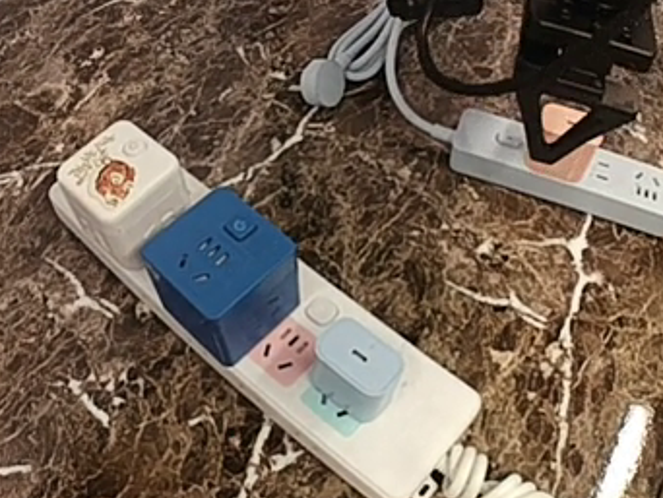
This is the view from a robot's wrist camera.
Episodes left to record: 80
What's the range from the camera to the white adapter at [111, 183]? -> The z-distance from the camera to the white adapter at [111, 183] is 34.9 cm.
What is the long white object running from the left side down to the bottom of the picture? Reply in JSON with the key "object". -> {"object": "power strip"}
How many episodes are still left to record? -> 80 episodes
What's the spatial distance between the blue cube at [225, 266] and the pale blue plug at [359, 365]? -> Measured point to point, the blue cube at [225, 266] and the pale blue plug at [359, 365] are 8.0 cm apart.
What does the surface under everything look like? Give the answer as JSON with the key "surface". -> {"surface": "brown marble pattern with white veins"}
Is the pale blue plug at [359, 365] in excess of 60 cm from the lens? -> No.
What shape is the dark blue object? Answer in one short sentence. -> It is shaped like a cube.
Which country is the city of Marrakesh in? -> Morocco
How much distance separates the camera from the blue cube at [225, 266]? -> The z-distance from the camera to the blue cube at [225, 266] is 32.3 cm.
